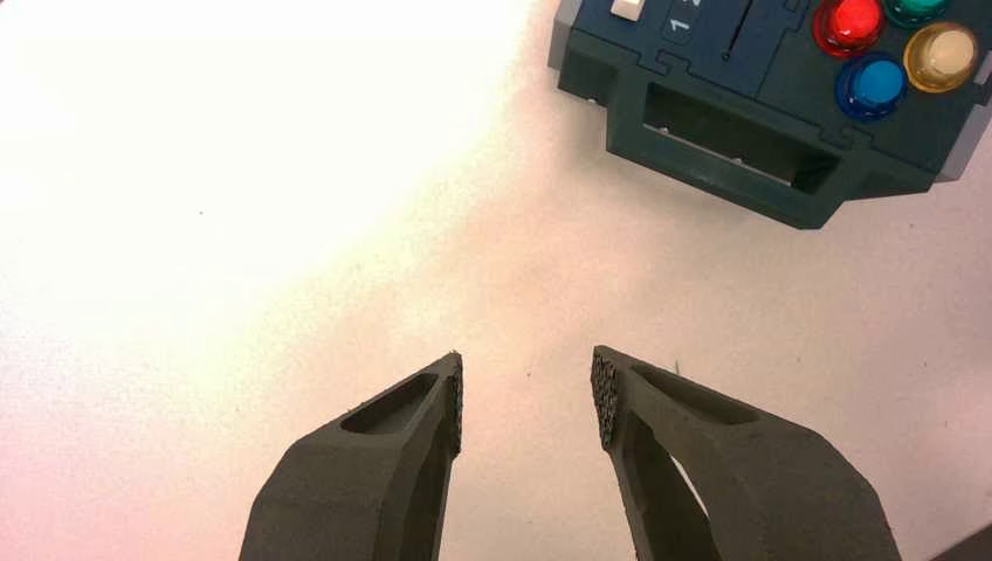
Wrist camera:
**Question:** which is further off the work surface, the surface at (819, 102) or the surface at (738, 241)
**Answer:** surface at (819, 102)

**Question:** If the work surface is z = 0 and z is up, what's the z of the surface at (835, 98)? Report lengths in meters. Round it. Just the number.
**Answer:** 0.09

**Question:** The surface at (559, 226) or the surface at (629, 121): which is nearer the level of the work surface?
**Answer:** surface at (559, 226)

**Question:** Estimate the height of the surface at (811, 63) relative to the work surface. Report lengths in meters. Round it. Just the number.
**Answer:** 0.08

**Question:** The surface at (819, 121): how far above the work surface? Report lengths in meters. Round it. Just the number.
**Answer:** 0.08

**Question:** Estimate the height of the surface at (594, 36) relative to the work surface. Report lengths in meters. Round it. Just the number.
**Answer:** 0.08

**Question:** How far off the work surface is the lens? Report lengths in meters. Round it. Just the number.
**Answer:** 0.35

